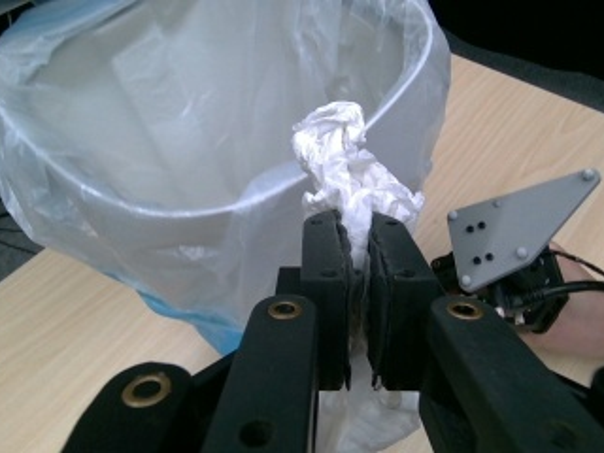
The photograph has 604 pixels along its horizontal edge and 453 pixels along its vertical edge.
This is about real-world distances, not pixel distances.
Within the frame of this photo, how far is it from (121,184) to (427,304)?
26.3cm

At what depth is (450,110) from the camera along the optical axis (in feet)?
1.644

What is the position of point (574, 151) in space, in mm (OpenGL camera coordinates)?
(305, 83, -445)

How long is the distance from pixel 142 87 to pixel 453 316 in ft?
0.925

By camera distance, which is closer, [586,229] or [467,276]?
[467,276]

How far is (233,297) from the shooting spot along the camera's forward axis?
0.175 m

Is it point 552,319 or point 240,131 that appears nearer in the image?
point 552,319

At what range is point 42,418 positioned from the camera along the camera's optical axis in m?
0.351

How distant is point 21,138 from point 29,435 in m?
0.290

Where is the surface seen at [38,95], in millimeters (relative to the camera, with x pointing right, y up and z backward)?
(-141, 70, -223)

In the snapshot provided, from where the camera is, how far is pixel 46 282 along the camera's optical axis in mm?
427

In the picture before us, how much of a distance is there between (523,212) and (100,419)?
0.753ft

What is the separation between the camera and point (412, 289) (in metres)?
0.078

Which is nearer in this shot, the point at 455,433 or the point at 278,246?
the point at 455,433

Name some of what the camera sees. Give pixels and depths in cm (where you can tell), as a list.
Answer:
- tissue [344,165]: 11.1 cm
- clear liner [150,123]

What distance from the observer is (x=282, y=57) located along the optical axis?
284 mm

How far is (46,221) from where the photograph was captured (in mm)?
185

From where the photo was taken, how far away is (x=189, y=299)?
189 millimetres
